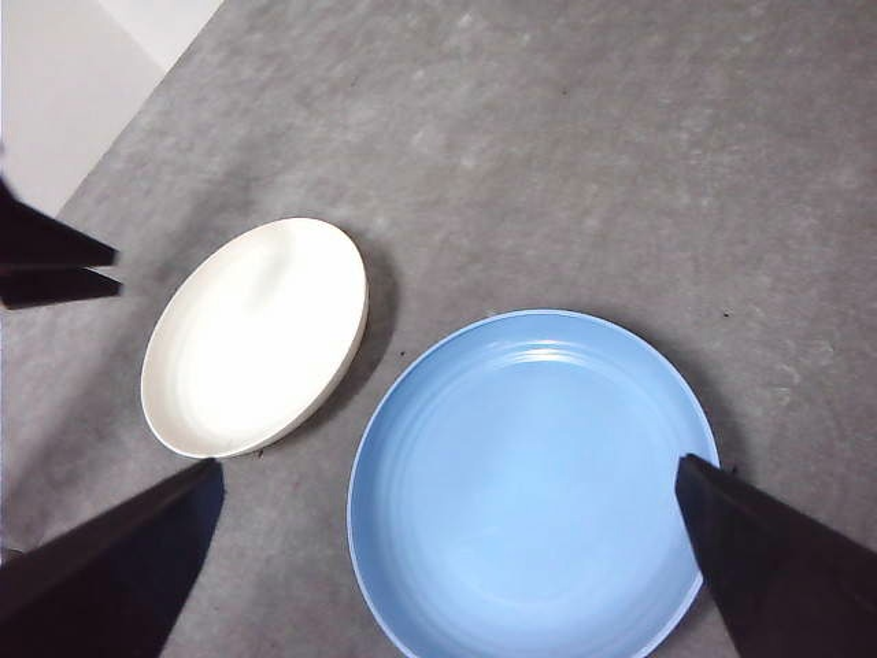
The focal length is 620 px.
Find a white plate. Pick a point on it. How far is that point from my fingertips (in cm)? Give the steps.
Where the fingertips would meet: at (454, 475), depth ≈ 12.3 cm
White plate: at (256, 336), depth ≈ 48.3 cm
Forward = object depth - fingertip depth = 48.3 - 12.3 = 36.0 cm
Right of the fingertips ≈ -15.1 cm
Down from the fingertips ≈ -2.3 cm
Distance = √(forward² + right² + down²) = √(36.0² + (-15.1)² + (-2.3)²) = 39.1 cm
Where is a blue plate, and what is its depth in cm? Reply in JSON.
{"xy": [515, 528], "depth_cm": 32.9}
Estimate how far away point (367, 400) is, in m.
0.413
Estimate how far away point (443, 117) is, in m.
0.521
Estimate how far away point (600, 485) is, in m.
0.322
